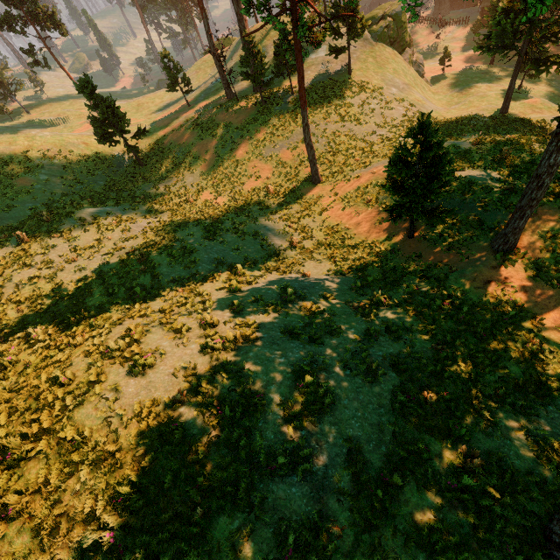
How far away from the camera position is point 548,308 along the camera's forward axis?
1032 cm

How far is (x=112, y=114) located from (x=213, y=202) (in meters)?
14.5

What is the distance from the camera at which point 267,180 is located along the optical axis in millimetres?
25859

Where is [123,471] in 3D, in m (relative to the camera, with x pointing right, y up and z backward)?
(-3.19, -3.90, -5.72)

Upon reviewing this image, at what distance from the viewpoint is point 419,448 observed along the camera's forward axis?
6.93 m

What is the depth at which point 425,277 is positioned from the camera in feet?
41.1

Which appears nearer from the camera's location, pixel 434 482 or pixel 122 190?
pixel 434 482

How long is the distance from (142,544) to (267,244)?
14.5 m

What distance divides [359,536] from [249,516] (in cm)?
226

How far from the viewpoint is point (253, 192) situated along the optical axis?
2514 cm

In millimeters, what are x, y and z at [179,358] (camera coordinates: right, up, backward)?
(-2888, -2257, -8070)

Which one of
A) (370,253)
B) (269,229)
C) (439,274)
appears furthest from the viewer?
(269,229)

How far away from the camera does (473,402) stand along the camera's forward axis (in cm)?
798

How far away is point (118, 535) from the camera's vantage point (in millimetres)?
5035

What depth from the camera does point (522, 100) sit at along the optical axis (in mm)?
34000

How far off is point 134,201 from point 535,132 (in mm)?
35636

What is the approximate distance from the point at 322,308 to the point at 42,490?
9.28 m

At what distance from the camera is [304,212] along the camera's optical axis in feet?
71.5

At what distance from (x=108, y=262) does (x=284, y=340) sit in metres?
12.3

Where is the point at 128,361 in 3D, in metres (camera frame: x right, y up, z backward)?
(-4.31, -2.32, -7.94)

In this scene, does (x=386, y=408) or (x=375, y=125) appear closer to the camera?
(x=386, y=408)

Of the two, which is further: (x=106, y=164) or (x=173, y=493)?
(x=106, y=164)

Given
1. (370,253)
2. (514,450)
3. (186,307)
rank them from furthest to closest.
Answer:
(370,253)
(186,307)
(514,450)
